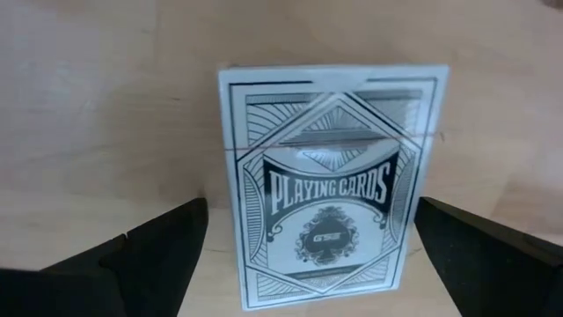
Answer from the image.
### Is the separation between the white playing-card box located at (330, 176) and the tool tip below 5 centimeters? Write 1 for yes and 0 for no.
1

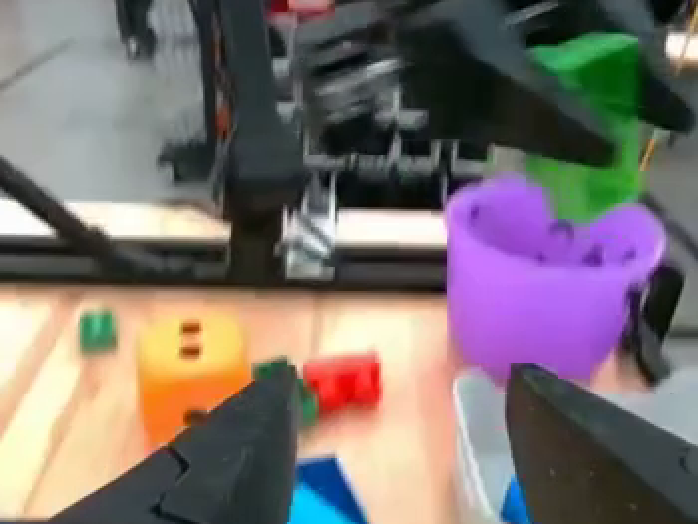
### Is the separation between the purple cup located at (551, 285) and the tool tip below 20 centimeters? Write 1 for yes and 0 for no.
0

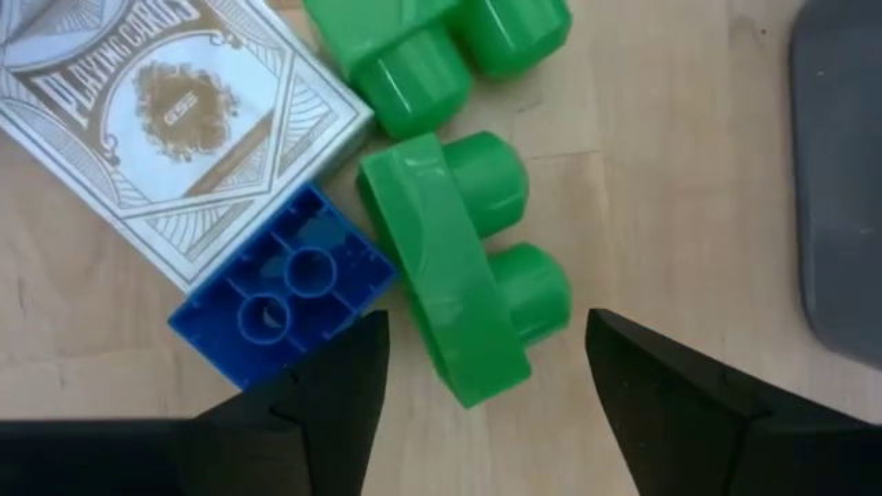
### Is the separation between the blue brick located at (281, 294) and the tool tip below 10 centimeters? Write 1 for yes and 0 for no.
1

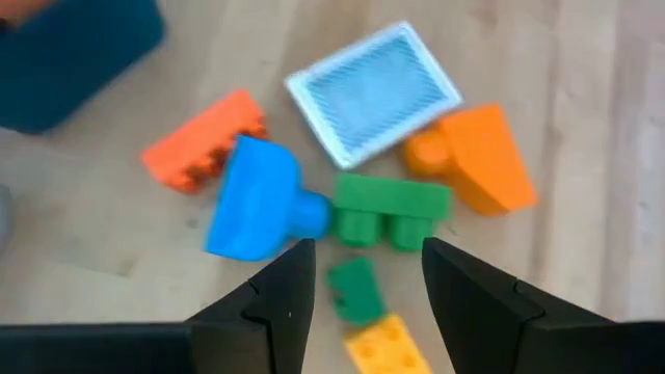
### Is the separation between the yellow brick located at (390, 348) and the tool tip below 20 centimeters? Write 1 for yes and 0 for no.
1

